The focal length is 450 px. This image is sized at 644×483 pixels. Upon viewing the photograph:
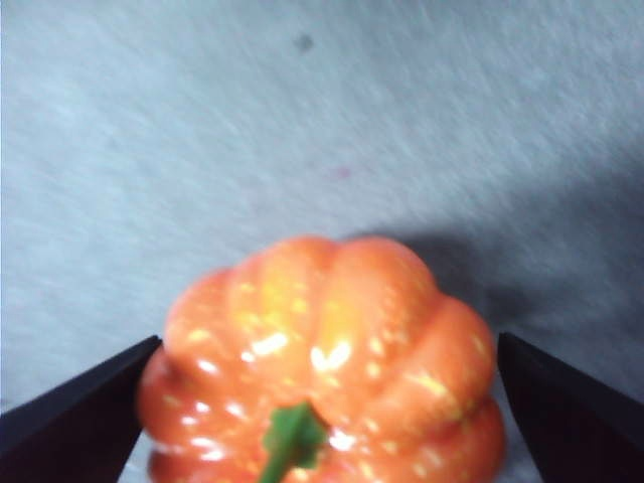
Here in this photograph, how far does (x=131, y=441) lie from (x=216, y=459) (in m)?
0.031

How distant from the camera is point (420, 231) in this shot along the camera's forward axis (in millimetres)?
138

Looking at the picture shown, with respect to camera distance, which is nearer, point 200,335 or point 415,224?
point 200,335

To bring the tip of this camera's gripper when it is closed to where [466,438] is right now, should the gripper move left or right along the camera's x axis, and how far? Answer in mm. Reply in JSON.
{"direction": "right", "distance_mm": 25}

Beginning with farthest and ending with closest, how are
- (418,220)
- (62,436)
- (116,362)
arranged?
(418,220)
(116,362)
(62,436)

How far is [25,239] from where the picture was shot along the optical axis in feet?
0.516

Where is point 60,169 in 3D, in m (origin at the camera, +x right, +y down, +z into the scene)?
(-0.092, -0.024, 0.156)

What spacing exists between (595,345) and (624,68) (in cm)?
8.0

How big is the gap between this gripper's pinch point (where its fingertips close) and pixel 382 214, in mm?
44

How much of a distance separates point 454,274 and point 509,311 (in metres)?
0.019

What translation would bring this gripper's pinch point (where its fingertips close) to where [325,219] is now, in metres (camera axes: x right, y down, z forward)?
(-0.002, -0.036, 0.019)

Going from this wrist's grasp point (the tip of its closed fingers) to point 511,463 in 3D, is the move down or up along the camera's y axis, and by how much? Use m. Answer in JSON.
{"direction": "down", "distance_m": 0.035}

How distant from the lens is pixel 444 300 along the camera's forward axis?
96mm

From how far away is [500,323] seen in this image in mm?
134

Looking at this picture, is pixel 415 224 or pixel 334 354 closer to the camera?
pixel 334 354

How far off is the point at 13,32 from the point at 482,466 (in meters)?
0.198

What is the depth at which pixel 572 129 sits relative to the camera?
0.132m

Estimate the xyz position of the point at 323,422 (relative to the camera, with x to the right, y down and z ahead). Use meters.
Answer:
(-0.001, 0.035, 0.086)

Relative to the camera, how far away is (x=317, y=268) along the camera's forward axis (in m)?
0.093

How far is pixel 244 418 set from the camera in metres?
0.088

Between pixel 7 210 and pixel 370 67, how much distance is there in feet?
0.437

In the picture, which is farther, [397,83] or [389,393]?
[397,83]

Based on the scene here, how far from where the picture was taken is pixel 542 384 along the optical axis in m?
0.098

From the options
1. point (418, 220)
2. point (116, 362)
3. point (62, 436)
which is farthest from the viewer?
point (418, 220)

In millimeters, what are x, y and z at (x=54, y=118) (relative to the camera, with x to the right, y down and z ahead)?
(-95, -42, 157)

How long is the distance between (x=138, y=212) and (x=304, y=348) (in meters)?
0.093

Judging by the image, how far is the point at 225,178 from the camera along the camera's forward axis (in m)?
0.147
